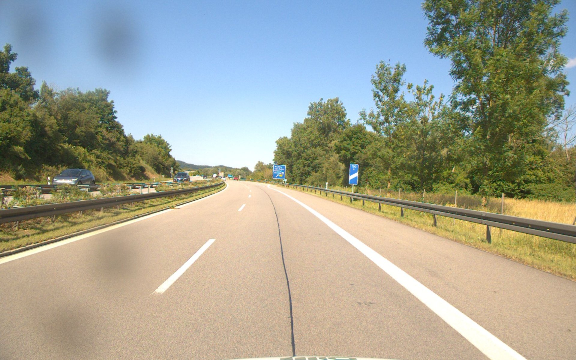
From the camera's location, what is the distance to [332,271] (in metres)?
8.10

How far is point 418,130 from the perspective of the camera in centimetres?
3731

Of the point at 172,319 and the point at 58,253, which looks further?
the point at 58,253

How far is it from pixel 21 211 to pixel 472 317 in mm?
10066

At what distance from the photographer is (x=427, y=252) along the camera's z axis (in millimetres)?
10147

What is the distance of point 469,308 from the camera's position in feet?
18.8

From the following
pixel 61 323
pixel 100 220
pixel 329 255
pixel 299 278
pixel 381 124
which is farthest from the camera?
pixel 381 124

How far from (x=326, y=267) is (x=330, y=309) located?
2.68 metres

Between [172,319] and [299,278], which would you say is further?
[299,278]

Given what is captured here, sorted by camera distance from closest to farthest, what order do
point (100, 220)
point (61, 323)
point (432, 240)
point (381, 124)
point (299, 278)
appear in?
1. point (61, 323)
2. point (299, 278)
3. point (432, 240)
4. point (100, 220)
5. point (381, 124)

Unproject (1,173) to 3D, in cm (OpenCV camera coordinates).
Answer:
(-2593, -33, 4318)

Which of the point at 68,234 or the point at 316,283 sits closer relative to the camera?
the point at 316,283

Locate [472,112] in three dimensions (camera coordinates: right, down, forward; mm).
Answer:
(10140, -3438, 27248)

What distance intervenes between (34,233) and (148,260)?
13.9 feet

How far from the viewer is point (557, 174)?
178ft

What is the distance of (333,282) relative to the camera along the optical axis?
283 inches

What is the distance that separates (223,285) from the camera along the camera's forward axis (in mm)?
7010

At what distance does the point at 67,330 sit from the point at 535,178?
176 feet

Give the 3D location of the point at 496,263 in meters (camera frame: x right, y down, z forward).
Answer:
(3.69, 1.49, 8.76)

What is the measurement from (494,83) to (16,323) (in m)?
23.8

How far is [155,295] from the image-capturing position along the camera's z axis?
21.0 ft

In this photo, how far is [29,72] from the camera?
59071 mm

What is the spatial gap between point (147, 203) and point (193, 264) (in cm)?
1604
